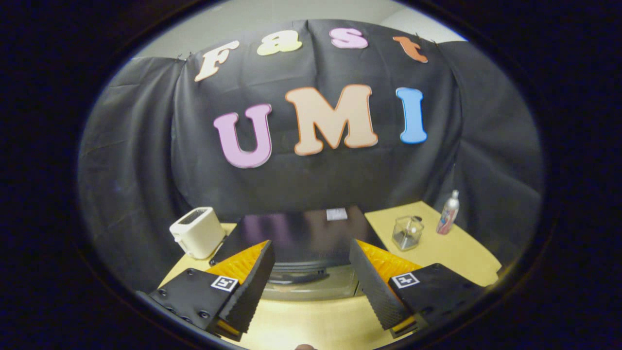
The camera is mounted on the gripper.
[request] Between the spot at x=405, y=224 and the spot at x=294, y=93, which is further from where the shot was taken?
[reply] the spot at x=294, y=93
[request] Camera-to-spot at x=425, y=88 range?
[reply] 20.8 in
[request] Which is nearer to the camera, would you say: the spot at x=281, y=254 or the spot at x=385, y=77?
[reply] the spot at x=281, y=254
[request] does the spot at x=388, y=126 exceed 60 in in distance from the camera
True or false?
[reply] false
